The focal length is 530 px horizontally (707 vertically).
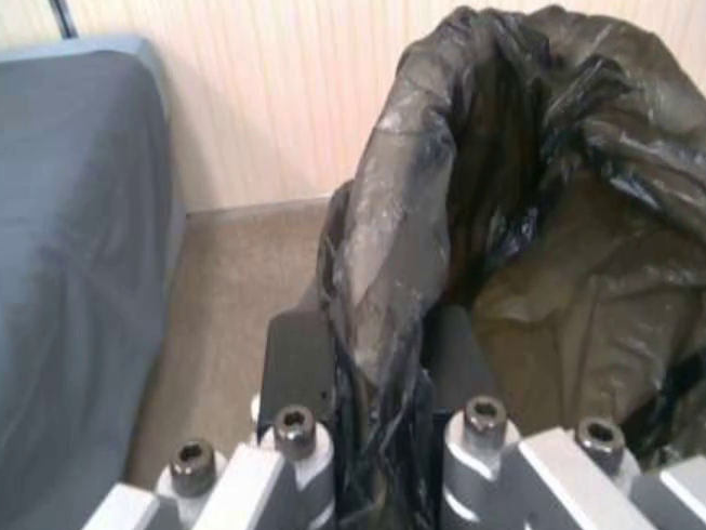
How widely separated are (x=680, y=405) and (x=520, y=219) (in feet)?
0.22

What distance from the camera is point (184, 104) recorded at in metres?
0.86

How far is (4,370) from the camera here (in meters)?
0.41

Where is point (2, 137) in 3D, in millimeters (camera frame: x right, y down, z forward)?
(-419, -114, 604)

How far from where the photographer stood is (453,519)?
0.318ft

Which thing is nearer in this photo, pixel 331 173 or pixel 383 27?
pixel 383 27

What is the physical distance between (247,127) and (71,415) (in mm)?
502

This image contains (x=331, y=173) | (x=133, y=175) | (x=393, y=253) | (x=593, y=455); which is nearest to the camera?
(x=593, y=455)

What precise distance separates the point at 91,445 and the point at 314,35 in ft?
1.73

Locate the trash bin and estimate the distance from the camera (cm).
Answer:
(620,244), 18.4 cm

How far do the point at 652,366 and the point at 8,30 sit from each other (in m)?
0.93

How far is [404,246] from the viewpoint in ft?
0.39

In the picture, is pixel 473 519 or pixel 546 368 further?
pixel 546 368

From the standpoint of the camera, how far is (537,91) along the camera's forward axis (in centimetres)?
18.1

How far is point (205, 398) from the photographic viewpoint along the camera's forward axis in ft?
2.40

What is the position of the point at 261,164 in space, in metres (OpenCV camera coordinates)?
(-0.163, -0.131, 0.927)

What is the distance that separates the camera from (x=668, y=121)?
17.2cm

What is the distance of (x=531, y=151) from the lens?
0.18 m
